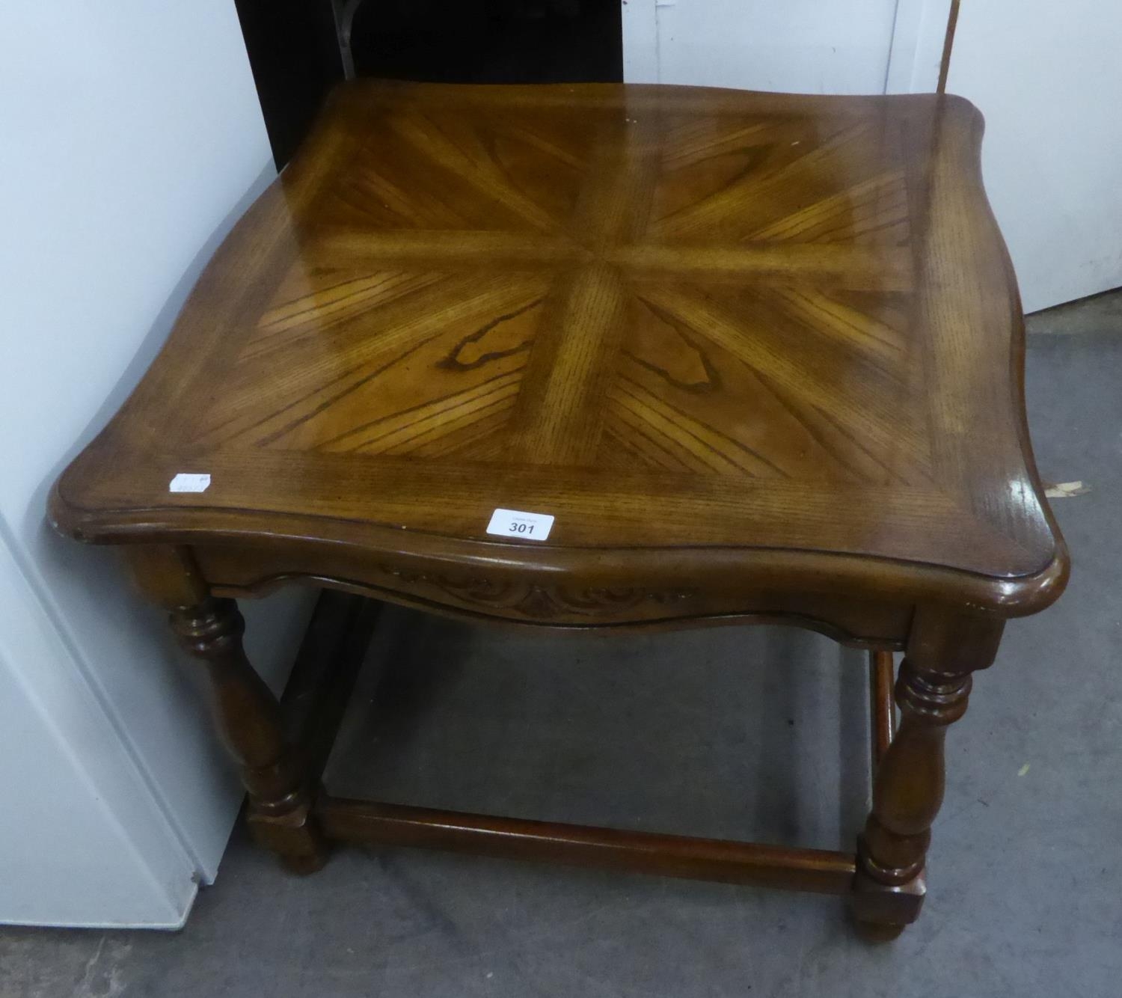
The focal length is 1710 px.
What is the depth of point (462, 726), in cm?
153.7
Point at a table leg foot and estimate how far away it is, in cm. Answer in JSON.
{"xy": [291, 839], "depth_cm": 137.3}
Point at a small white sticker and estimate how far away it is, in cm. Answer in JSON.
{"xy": [520, 524], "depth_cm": 106.9}
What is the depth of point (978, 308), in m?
1.198
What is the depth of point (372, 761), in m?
1.514
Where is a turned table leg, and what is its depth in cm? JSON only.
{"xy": [915, 771], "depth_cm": 119.6}
